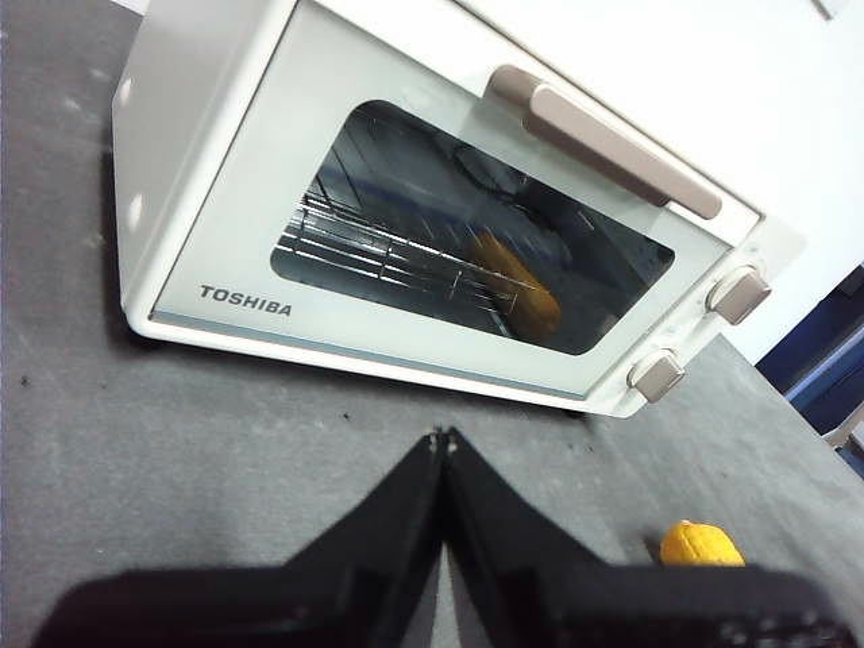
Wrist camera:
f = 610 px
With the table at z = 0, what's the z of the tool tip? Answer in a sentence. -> The tips are 13.2 cm up.
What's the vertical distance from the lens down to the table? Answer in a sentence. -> It's 20.6 cm up.
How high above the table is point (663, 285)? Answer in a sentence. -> It's 13.5 cm up.
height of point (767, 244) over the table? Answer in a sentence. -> It's 18.7 cm up.
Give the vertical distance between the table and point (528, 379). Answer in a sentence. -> Its height is 4.2 cm.
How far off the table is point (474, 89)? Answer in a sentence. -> Its height is 17.6 cm.
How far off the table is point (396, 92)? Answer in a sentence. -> Its height is 16.1 cm.
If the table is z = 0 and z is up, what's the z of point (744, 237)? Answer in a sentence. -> It's 18.3 cm up.
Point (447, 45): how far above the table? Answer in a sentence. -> Its height is 18.3 cm.
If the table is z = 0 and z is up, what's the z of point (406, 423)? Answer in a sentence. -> It's 0.0 cm up.
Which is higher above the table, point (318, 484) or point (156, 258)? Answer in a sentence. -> It's point (156, 258).
